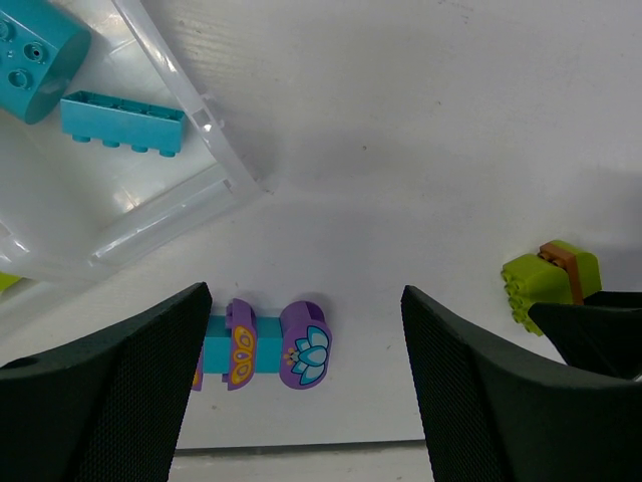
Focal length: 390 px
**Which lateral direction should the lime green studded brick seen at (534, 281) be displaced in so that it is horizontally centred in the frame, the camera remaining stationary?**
left

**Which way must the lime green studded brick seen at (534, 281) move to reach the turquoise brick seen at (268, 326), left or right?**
left

